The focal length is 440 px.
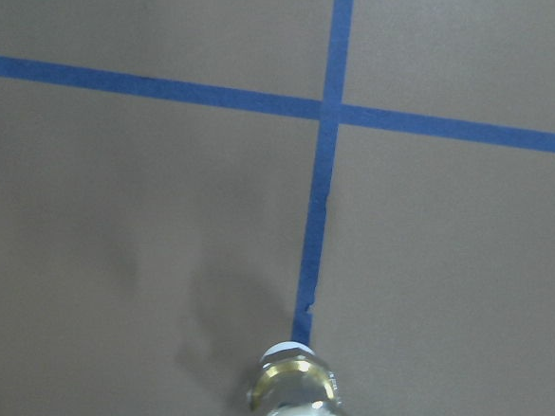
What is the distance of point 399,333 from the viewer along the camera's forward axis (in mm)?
234

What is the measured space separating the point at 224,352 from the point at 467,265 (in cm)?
13.7

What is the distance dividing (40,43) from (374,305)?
21.7 cm

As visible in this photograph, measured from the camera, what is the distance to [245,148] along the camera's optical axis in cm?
22.6

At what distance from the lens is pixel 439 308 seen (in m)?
0.23

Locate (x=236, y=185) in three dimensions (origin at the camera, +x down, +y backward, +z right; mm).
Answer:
(-12, -227, -21)

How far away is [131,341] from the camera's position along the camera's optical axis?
229mm

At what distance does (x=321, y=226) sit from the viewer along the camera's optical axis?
9.05 inches

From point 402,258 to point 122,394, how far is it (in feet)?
0.54

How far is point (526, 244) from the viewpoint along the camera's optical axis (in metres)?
0.23

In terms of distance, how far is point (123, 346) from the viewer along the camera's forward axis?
0.751 ft

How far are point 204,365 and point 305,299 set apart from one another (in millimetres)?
63

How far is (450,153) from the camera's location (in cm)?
23.1

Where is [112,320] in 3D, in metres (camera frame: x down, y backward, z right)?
(0.059, -0.228, -0.086)

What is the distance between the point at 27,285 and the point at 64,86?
103mm

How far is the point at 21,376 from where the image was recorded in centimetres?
22.8

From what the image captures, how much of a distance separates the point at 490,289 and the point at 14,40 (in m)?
0.28

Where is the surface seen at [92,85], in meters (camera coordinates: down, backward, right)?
(-0.062, -0.222, -0.093)
